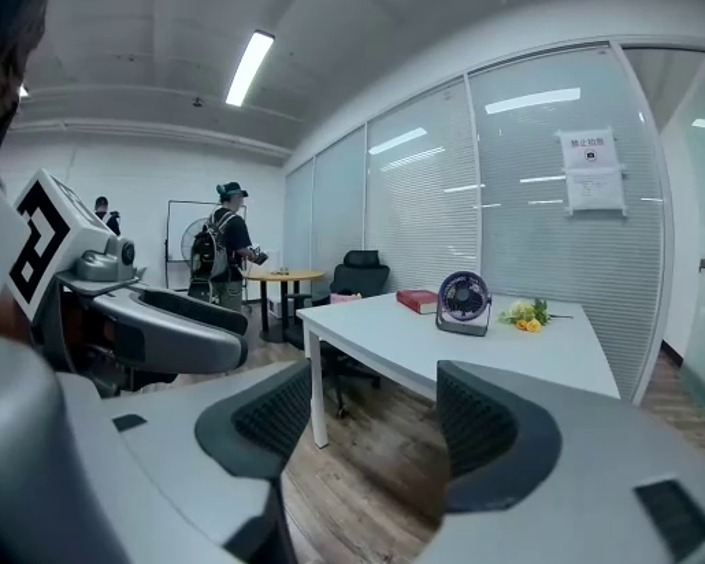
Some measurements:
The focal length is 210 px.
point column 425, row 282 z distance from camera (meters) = 1.55
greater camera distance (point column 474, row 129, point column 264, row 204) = point column 264, row 204
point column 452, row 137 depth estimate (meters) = 1.22
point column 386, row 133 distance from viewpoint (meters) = 1.70
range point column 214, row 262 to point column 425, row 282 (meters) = 1.61
